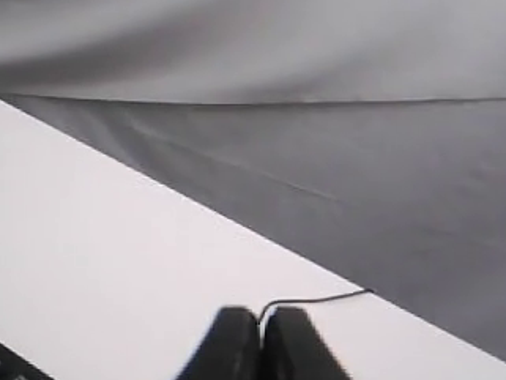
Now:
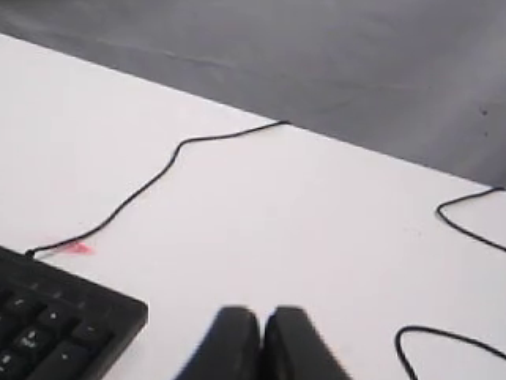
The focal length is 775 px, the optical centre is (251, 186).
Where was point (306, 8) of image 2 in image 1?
[409, 156]
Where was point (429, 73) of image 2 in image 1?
out of view
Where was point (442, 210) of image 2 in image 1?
out of view
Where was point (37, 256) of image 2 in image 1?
out of view
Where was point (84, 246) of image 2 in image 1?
out of view
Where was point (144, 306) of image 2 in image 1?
out of view
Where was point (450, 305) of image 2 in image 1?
out of view
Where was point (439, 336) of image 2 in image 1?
out of view
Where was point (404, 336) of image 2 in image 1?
out of view
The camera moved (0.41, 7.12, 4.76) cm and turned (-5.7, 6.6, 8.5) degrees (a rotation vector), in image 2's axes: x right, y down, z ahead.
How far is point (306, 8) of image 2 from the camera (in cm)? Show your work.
In image 1: (409, 156)
Lens distortion: small
With the camera's turn undone = (409, 156) rotated by (5.7, -6.6, -8.5) degrees = (307, 63)
Disparity in y = 63 - 8 = 55 px
Pixels from centre = 63 - 186 = -123 px
Depth = (focal length * move down - pixels from centre * move ahead) / disparity = (775 * 7.12 - (-123) * 4.76) / 55 = (5518 - (-585.48)) / 55 = 6103.48 / 55 = 111.0 cm
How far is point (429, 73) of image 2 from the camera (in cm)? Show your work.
In image 1: out of view, so can't triangulate
Estimated depth: about 110.0 cm
